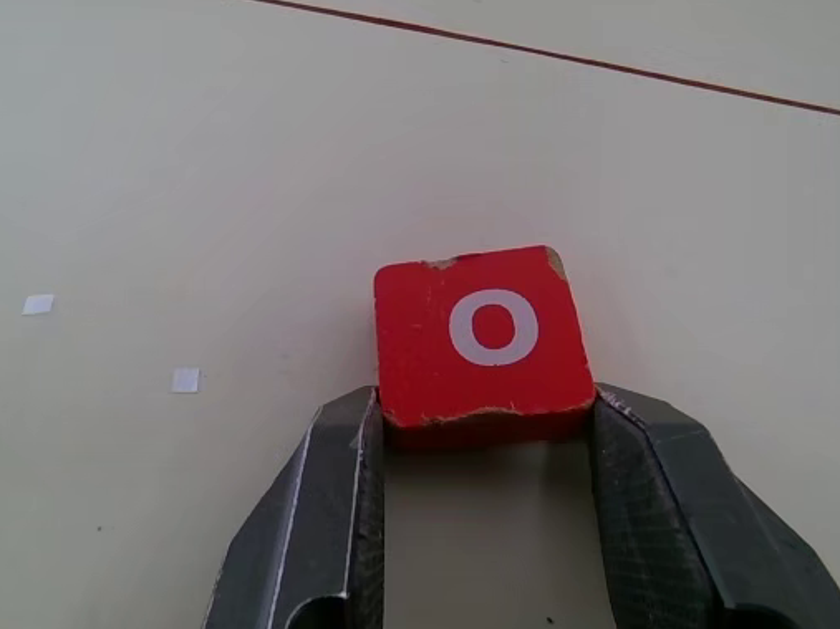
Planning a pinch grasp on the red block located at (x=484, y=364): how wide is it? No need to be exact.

about 3cm

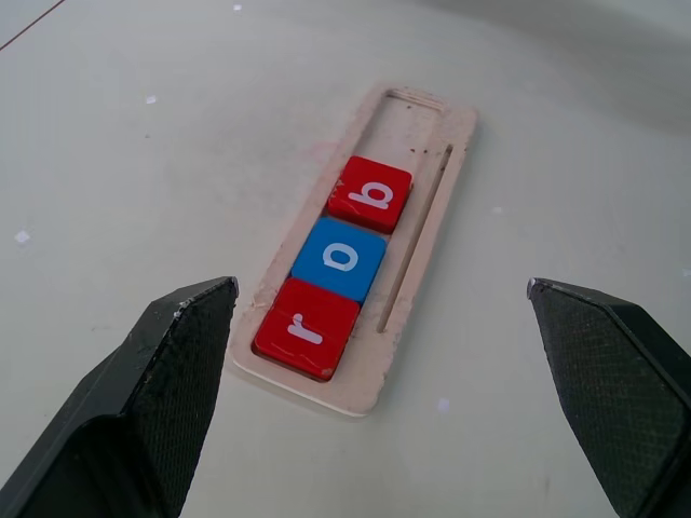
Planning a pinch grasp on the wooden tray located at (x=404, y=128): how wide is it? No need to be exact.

about 6cm

